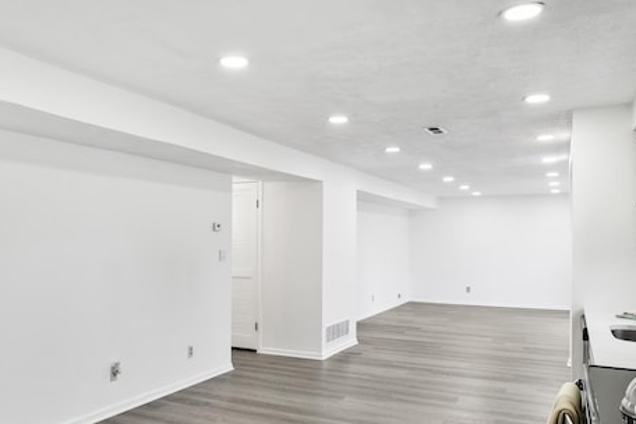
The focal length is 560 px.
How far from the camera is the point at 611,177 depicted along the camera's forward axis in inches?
167

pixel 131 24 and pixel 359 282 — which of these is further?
pixel 359 282

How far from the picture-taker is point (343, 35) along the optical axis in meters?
2.75

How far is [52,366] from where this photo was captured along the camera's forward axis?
3.72 meters

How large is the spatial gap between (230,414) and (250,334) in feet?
8.55

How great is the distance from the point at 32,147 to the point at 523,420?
163 inches

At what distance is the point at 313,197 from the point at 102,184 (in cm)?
291

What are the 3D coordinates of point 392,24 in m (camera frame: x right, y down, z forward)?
(0.34, -0.85, 2.62)

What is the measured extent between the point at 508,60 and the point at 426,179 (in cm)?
563

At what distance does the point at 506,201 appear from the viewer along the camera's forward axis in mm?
12024

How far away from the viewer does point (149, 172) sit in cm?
469

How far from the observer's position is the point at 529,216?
1183cm

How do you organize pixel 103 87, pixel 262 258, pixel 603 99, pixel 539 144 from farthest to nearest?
pixel 262 258
pixel 539 144
pixel 603 99
pixel 103 87

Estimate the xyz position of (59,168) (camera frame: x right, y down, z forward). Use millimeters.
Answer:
(-1839, -313, 3837)

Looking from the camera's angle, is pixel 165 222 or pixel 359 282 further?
pixel 359 282

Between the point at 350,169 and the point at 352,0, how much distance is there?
5.09 meters

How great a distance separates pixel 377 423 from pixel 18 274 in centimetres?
279

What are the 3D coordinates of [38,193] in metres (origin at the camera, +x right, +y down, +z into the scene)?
(-1.91, -0.13, 3.67)

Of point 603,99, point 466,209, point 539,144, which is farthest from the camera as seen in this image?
point 466,209

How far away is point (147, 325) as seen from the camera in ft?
15.2

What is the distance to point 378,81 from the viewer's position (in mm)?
3530

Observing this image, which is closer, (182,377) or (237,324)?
(182,377)

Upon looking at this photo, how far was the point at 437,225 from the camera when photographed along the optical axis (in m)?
12.5
